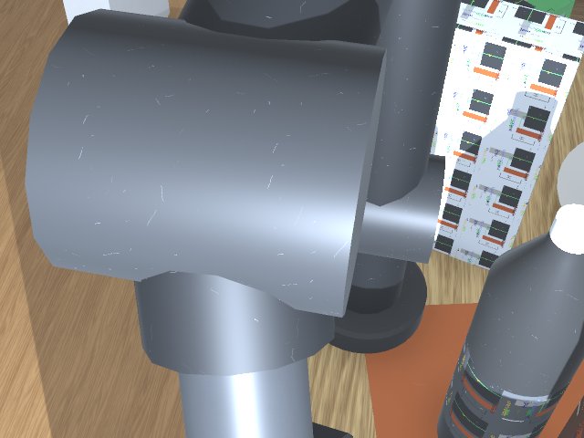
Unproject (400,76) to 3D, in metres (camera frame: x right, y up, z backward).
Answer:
(0.080, 0.106, -0.570)

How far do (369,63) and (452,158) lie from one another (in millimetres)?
539

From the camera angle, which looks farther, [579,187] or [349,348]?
[579,187]

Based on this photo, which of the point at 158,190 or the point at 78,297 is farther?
the point at 78,297

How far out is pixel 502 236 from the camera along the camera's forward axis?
0.822 m

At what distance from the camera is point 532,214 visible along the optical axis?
0.926m

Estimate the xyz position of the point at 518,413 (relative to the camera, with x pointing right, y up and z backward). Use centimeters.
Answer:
(18.1, -15.5, -61.5)

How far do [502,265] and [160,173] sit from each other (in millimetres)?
372

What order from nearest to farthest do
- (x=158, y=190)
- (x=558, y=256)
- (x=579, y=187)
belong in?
1. (x=158, y=190)
2. (x=558, y=256)
3. (x=579, y=187)

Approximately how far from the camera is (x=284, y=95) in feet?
0.806

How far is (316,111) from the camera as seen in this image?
0.799 ft

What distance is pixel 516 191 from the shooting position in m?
0.770

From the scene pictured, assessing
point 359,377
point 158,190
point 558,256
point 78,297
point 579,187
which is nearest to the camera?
point 158,190

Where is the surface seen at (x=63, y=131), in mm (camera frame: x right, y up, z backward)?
(-74, 28, -249)

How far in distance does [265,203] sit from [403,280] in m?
0.589

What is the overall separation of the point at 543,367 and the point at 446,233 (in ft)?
1.020

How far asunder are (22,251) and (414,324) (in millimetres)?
1231

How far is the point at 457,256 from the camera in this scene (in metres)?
0.876

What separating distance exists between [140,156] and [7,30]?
2296mm

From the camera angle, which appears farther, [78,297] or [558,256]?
[78,297]

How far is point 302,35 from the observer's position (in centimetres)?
27.4

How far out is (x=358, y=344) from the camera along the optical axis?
778 millimetres

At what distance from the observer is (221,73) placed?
0.251 m
